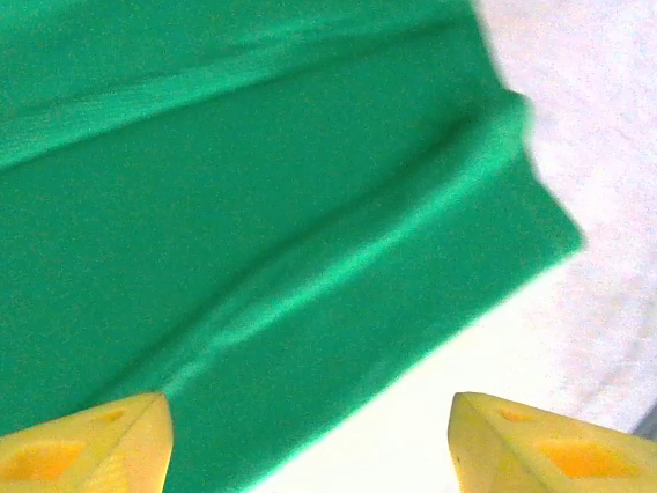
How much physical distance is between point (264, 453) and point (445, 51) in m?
0.19

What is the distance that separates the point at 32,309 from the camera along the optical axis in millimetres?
150

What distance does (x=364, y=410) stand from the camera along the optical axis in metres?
0.20

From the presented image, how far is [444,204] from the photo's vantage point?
0.20 meters

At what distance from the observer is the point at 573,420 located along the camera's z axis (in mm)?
77

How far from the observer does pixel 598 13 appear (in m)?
0.24

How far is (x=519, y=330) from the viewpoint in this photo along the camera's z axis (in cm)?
22.4

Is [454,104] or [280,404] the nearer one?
[280,404]

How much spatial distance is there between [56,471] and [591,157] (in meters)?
0.26

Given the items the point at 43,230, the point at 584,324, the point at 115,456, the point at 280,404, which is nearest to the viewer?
the point at 115,456

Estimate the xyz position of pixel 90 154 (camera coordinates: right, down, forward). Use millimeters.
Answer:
(-84, -33, 156)

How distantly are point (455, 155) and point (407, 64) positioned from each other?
0.04 meters

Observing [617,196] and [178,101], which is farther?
[617,196]

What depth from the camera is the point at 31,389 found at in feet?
0.49

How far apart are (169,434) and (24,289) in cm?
9.4

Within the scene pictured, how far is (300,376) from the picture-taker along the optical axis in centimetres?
18.2

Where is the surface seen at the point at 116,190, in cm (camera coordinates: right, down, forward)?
(-7.6, -2.0, 15.9)

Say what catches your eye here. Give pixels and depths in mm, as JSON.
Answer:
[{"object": "raised ridge", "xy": [324, 280], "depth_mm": 185}]
